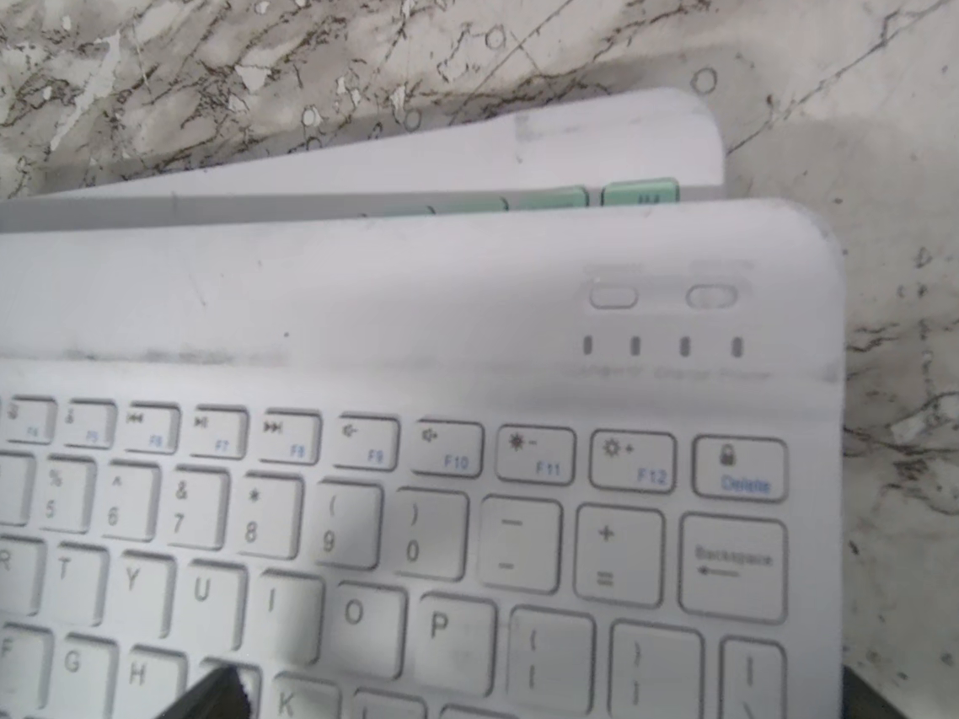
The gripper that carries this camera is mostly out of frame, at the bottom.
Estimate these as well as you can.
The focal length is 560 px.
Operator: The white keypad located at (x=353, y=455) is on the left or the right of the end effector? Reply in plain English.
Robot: Aligning the TCP with the white keypad located at (x=353, y=455) requires a shift to the left.
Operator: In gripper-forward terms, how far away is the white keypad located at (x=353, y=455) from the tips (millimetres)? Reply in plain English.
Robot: The forward distance from the fingertips along the tool axis to the white keypad located at (x=353, y=455) is 30 millimetres.
